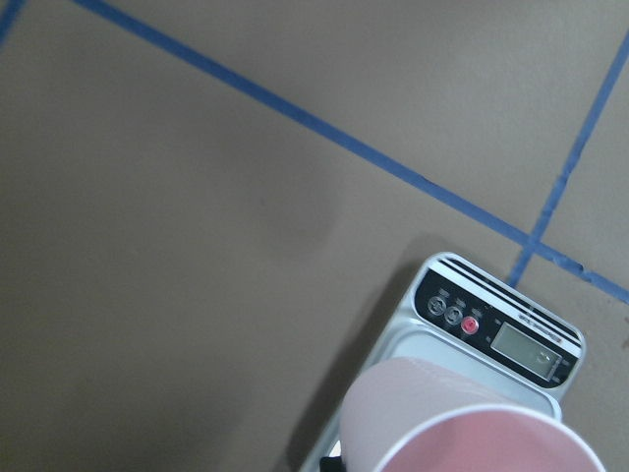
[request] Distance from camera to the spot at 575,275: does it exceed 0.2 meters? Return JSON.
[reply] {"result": true}
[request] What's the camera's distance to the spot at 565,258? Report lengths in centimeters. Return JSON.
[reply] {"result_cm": 35.6}
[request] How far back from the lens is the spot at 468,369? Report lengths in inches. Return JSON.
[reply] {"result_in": 12.5}
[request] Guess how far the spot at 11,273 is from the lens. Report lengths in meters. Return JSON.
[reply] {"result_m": 0.300}
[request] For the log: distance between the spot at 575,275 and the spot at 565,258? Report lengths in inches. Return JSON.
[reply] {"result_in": 0.7}
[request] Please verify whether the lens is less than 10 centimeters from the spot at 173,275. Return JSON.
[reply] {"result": false}
